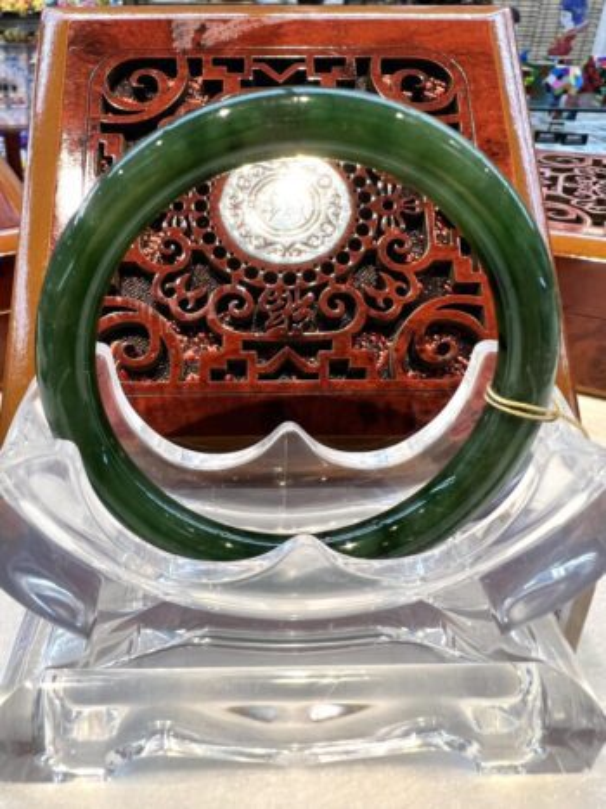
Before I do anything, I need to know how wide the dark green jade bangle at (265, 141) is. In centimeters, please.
about 7.4cm
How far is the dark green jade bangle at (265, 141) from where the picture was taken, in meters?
about 0.173m
